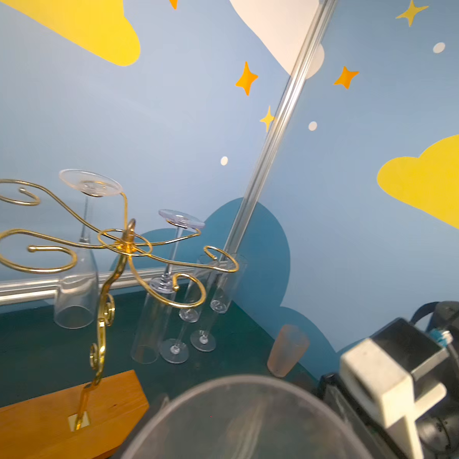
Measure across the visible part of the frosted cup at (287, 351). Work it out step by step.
Physical size ~ 7.0 cm
Opposite edges: (273, 344), (299, 358)
Size in pixels = sqrt((299 - 273)**2 + (358 - 344)**2) = 30 px
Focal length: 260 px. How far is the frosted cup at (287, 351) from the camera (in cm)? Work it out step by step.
Distance from the camera = focal length * physical size / size in pixels = 260 * 7.0 / 30 = 60.7 cm
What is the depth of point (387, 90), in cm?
63.0
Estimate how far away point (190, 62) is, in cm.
52.3
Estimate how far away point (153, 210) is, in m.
0.65
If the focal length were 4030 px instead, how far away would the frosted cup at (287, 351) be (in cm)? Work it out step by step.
Distance from the camera = focal length * physical size / size in pixels = 4030 * 7.0 / 30 = 940.3 cm
